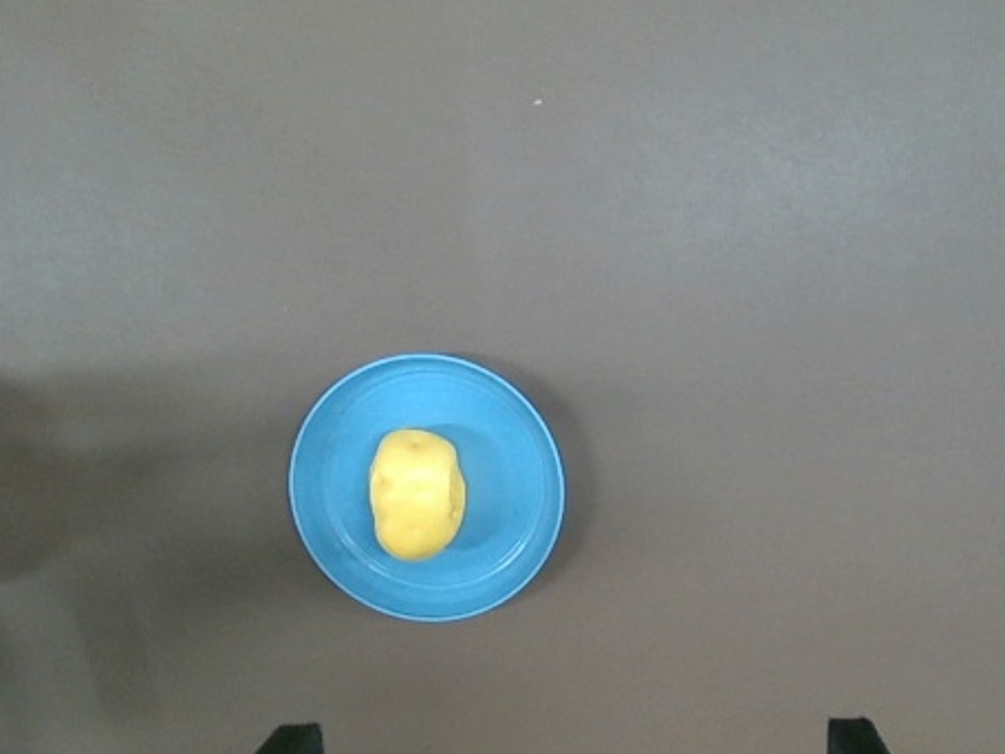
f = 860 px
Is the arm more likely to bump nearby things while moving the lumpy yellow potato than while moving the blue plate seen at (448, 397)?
No
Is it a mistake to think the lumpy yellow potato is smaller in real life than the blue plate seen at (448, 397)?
No
